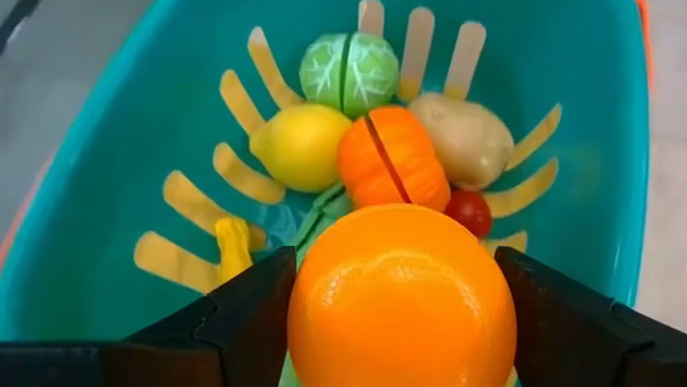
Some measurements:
Prompt: How far off is point (349,114) from whoever took this picture, in metres?
Response: 0.200

Prompt: how much behind point (576,371) is point (270,20)
[metres]
Response: 0.126

Prompt: Based on this photo, what's the distance between point (576,371) and point (274,329), in metres?
Response: 0.055

Prompt: If I'm looking through this camera, how far away is point (277,319), in metres?
Response: 0.082

Prompt: Could you tell me how far apart point (270,20) and point (369,167) really are, in metres?
Response: 0.094

